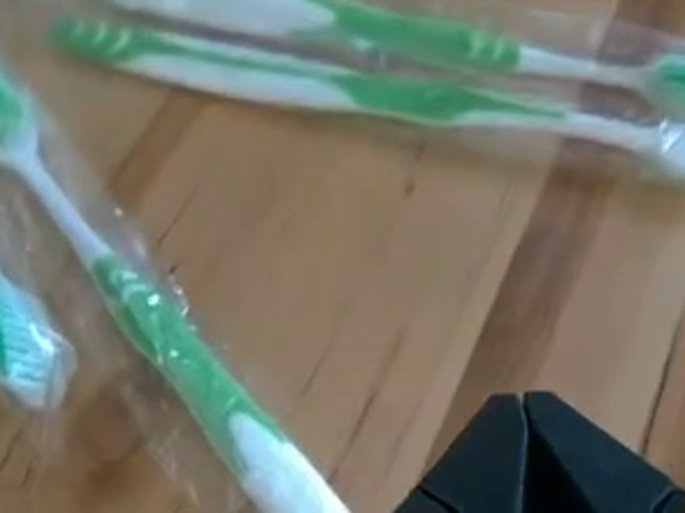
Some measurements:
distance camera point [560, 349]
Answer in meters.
Its depth is about 0.173 meters.
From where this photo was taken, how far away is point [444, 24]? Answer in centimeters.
Depth: 20.6 centimeters.
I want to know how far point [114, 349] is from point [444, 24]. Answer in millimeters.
It's about 118 millimeters.
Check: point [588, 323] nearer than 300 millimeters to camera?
yes
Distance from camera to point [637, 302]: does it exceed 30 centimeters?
no
